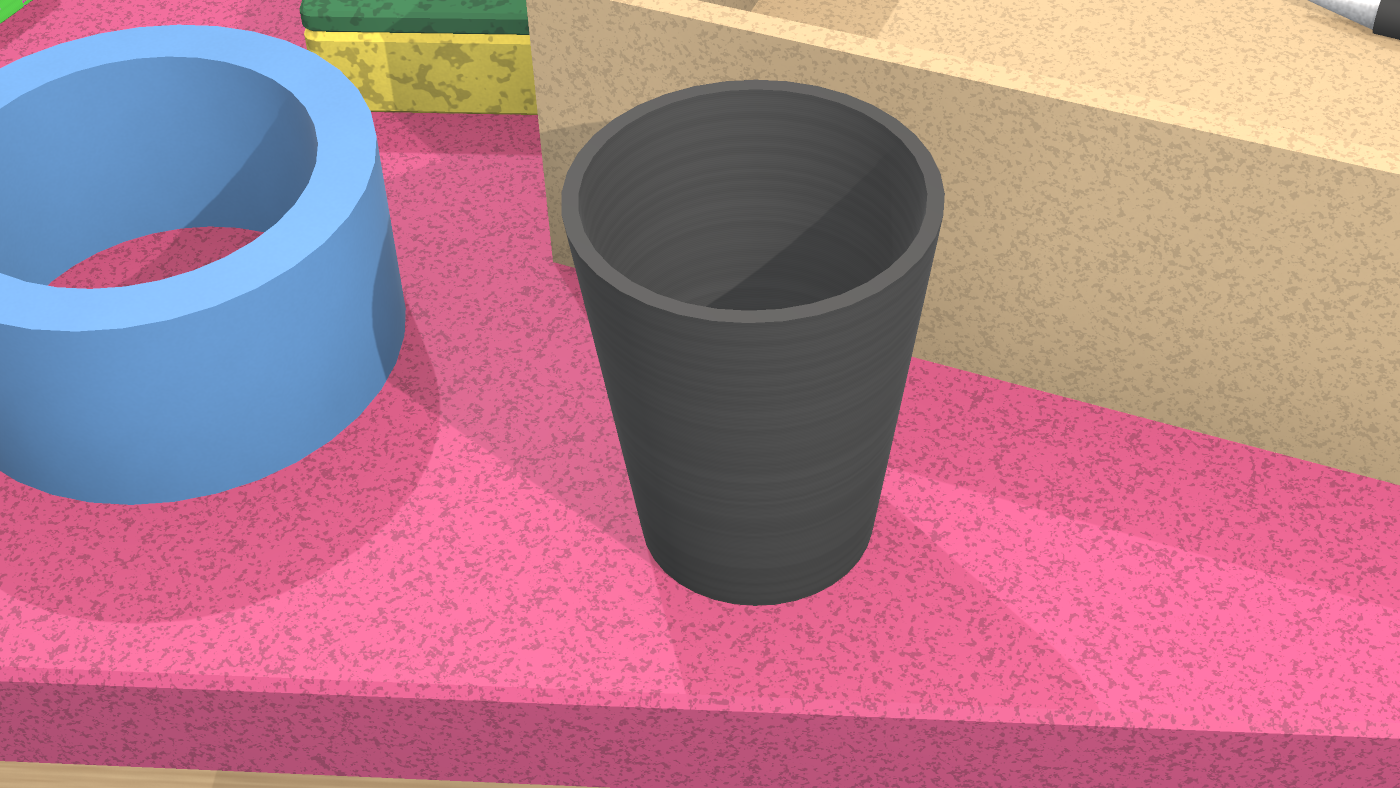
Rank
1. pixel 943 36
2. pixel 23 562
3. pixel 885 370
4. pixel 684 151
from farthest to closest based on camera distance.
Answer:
pixel 943 36 > pixel 23 562 > pixel 684 151 > pixel 885 370

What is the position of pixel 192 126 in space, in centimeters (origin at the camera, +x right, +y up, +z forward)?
(-11.3, 6.0, 47.5)

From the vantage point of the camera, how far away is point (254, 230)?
49.4 cm

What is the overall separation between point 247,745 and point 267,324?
8.2cm

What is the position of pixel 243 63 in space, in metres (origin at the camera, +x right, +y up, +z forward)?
(-0.099, 0.071, 0.459)

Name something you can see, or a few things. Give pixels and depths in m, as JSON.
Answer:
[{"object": "cup", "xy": [754, 391], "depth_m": 0.358}]

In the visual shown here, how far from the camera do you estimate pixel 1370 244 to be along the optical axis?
391 mm

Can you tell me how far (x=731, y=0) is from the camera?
531mm

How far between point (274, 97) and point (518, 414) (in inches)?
3.44

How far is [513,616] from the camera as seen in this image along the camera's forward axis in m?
0.409

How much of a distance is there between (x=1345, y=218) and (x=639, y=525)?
0.147 meters

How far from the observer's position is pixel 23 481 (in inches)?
17.21

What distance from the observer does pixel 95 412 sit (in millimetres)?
414

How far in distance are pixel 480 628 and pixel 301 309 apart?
0.072m

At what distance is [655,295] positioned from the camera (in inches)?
13.76

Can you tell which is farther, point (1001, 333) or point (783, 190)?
point (1001, 333)

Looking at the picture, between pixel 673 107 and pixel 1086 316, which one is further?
pixel 1086 316

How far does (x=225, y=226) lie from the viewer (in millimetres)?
495
